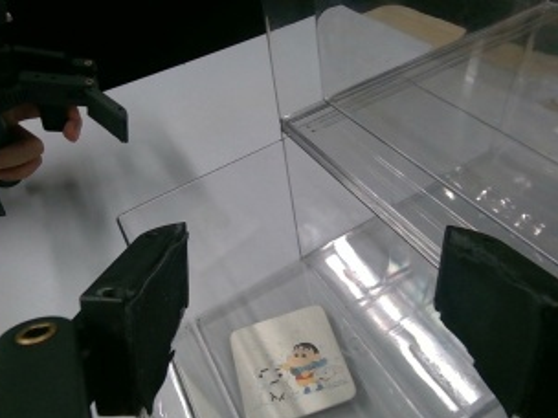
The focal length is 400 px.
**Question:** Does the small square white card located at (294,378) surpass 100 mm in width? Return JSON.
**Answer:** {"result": false}

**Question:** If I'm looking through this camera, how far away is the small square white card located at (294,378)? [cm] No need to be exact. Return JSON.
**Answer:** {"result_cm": 22}

